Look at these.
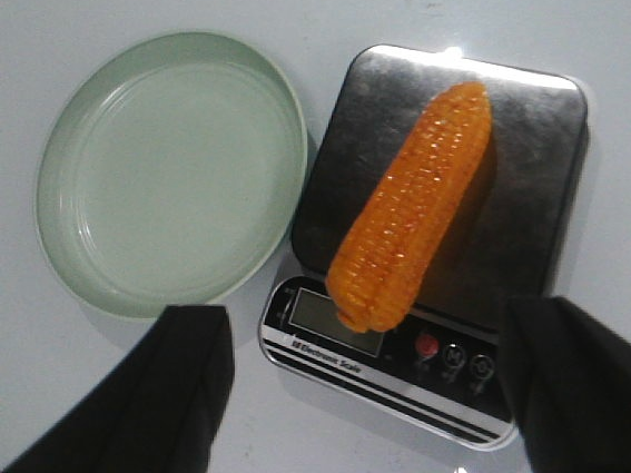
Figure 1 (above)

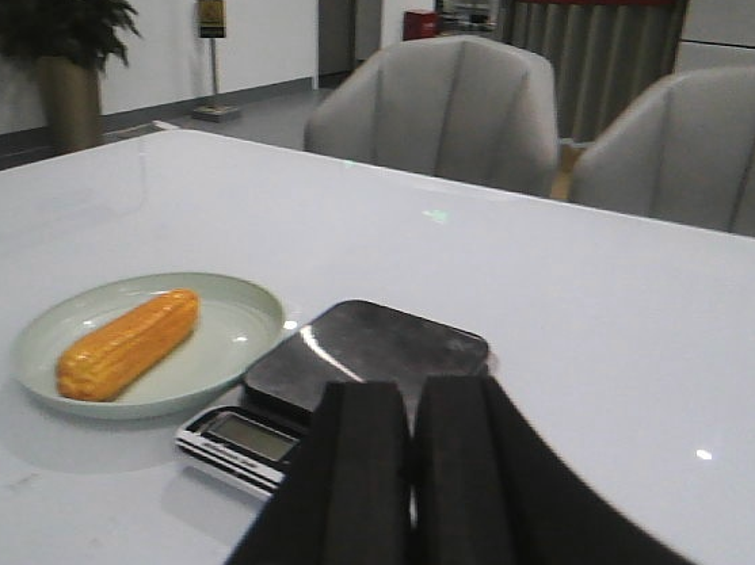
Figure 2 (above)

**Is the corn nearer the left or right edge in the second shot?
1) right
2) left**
2)

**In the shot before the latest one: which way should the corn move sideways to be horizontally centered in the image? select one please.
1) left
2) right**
1)

